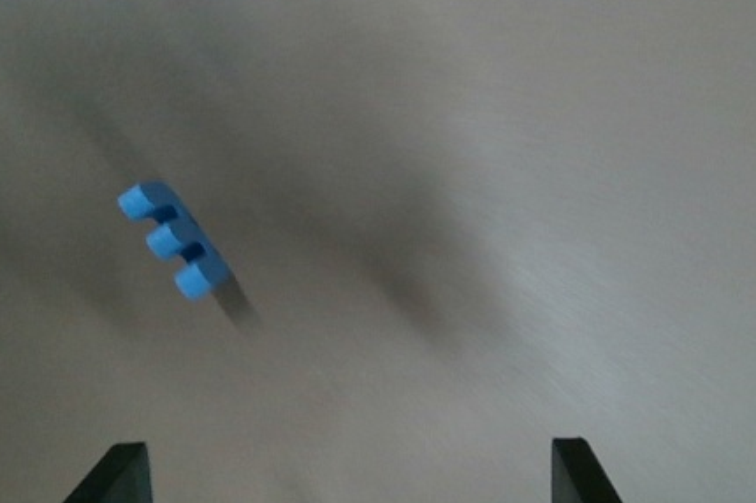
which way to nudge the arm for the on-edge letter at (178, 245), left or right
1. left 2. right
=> 1
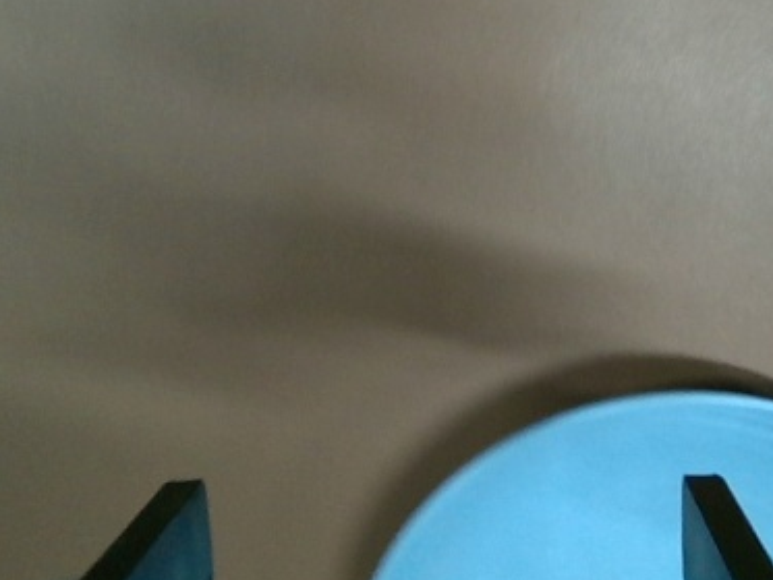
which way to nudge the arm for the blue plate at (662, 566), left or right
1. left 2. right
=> 2
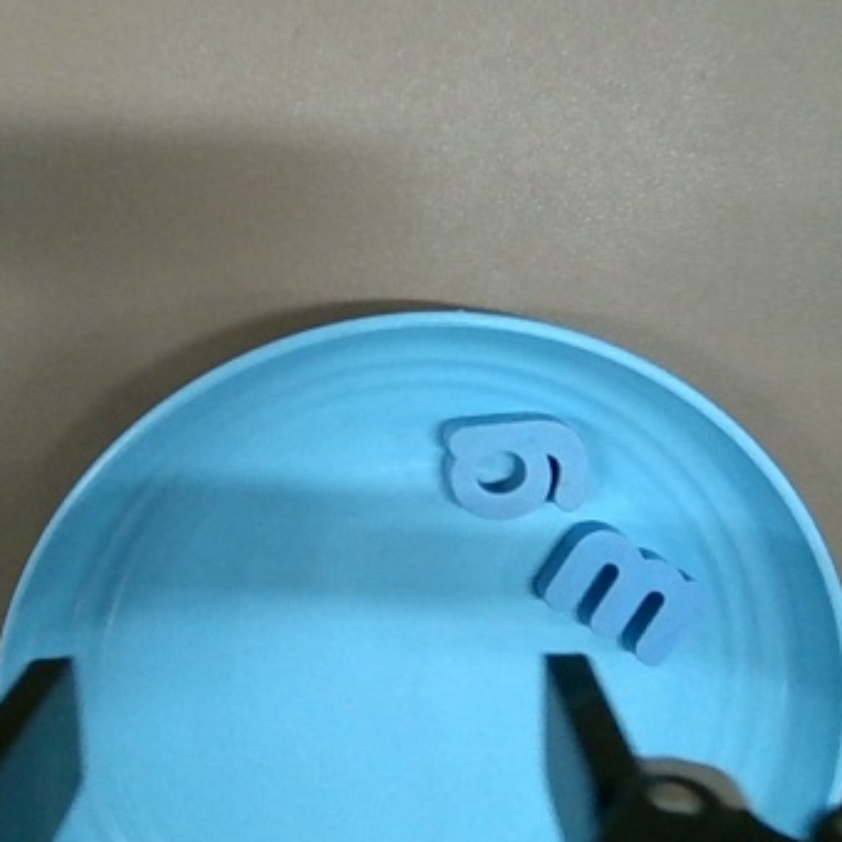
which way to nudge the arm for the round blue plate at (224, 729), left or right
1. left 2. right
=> 1
